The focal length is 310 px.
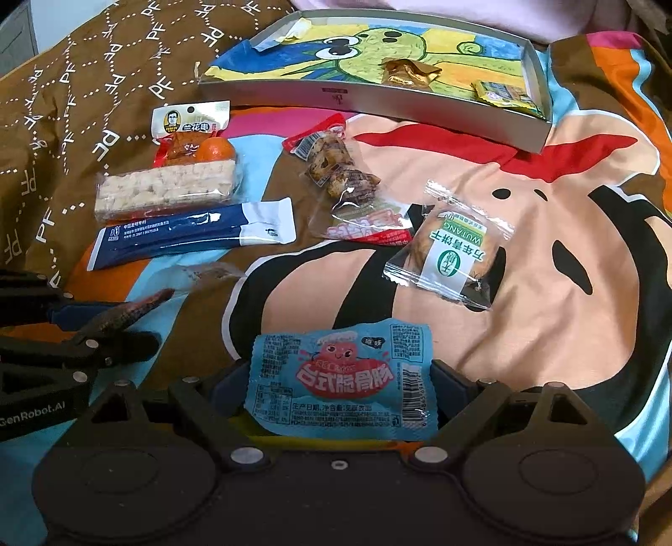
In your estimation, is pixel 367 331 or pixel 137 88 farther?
pixel 137 88

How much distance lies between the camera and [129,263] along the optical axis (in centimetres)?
20.4

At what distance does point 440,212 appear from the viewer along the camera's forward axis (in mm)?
183

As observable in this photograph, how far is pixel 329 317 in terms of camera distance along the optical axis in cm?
17.4

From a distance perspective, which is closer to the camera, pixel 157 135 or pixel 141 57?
pixel 157 135

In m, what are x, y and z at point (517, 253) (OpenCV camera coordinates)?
(0.109, -0.022, 0.170)

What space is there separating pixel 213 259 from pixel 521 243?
20.6cm

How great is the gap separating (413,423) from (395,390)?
0.054ft

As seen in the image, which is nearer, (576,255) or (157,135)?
(576,255)

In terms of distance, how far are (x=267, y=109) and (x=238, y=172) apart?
0.099 meters

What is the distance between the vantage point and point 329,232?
0.210 m

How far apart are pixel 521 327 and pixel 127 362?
0.215 metres

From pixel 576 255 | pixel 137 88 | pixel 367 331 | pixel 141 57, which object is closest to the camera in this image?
pixel 367 331

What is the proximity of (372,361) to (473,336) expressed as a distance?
0.212 ft

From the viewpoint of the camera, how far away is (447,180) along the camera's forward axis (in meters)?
0.220

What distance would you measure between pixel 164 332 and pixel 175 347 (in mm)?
14

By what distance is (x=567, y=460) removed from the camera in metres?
0.044

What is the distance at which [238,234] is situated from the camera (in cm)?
21.4

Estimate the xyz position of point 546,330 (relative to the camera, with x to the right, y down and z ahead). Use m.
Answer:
(0.105, 0.021, 0.134)

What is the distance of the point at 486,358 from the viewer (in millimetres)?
143

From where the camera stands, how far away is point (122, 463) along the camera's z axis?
0.142 feet

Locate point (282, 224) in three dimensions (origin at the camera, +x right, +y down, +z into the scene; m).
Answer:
(-0.042, -0.047, 0.225)

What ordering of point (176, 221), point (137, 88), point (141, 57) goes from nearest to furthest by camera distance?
point (176, 221) → point (137, 88) → point (141, 57)
